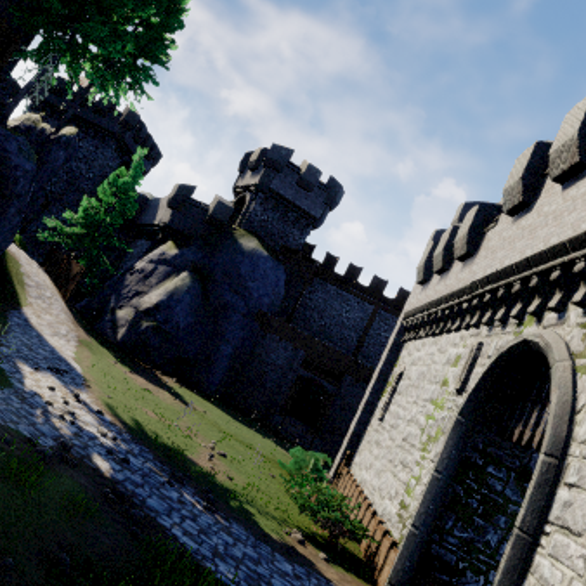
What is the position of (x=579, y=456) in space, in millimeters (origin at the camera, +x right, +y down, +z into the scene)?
(4137, 2305, 9511)

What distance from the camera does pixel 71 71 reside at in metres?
22.3

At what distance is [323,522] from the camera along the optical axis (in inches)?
674

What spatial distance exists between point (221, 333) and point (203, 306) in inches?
77.2

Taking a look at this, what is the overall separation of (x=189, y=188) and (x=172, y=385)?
1634 centimetres

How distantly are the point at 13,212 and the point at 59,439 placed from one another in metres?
10.8

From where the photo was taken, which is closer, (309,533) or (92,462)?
(92,462)

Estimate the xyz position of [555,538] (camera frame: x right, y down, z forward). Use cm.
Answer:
(360, 336, 925)

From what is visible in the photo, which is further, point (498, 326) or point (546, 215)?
point (498, 326)

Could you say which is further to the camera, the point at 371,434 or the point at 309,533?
the point at 371,434

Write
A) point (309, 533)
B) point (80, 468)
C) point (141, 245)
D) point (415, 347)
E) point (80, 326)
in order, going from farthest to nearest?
1. point (141, 245)
2. point (80, 326)
3. point (415, 347)
4. point (309, 533)
5. point (80, 468)

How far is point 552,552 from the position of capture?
9.19 metres

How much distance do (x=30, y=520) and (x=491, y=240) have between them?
49.4 ft

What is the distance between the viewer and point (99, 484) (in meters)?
10.8

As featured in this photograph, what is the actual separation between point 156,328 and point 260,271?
825cm

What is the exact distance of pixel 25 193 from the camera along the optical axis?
18.9m

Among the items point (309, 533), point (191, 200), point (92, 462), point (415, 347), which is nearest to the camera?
point (92, 462)

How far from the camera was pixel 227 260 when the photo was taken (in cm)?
3657

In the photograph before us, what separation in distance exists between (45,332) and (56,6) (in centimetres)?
1349

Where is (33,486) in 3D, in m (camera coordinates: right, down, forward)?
(-3.76, 2.72, 8.03)

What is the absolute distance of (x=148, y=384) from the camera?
25.5 metres

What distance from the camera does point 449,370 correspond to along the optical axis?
18357 millimetres

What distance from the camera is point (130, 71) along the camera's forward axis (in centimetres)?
2604
